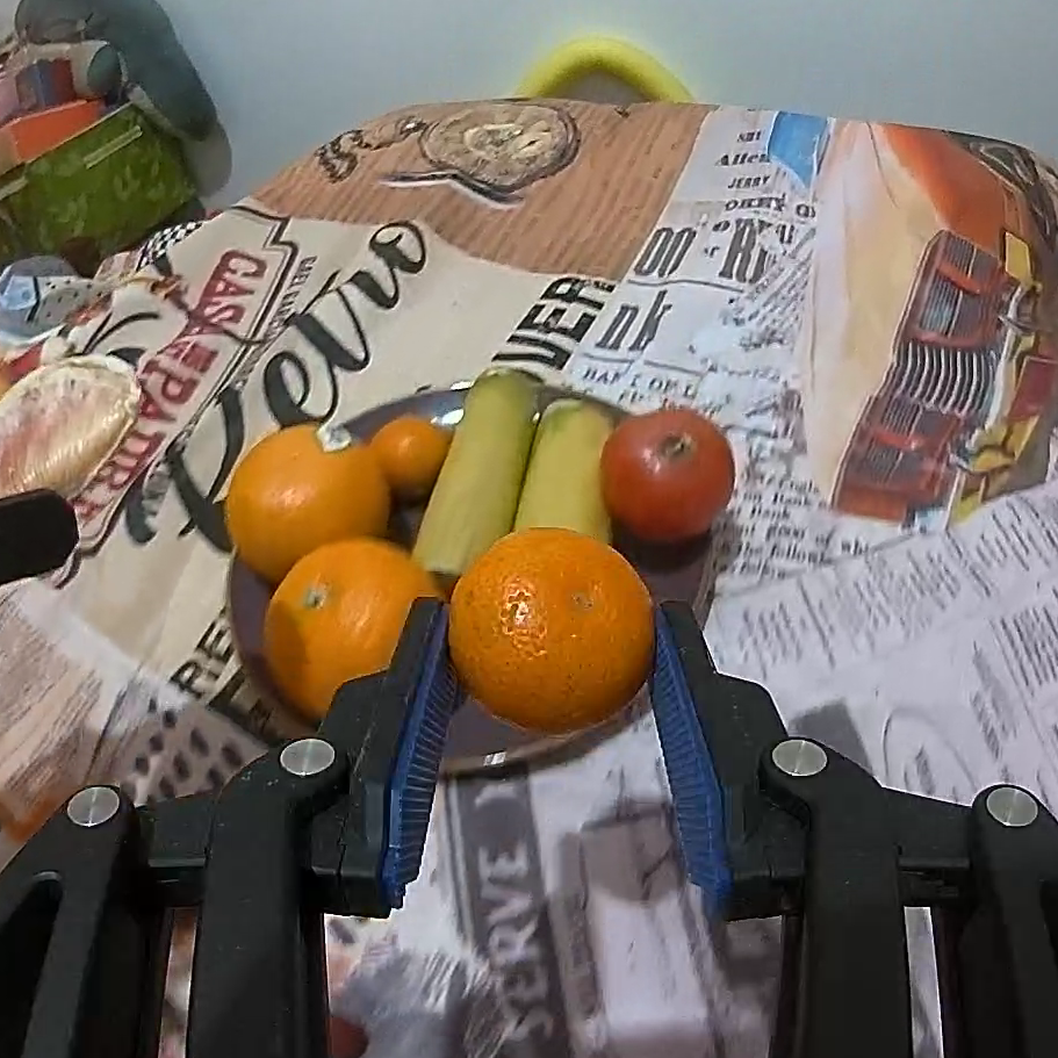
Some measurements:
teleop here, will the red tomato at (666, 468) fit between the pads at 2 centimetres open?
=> No.
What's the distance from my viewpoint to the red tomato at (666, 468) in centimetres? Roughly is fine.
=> Around 24 centimetres.
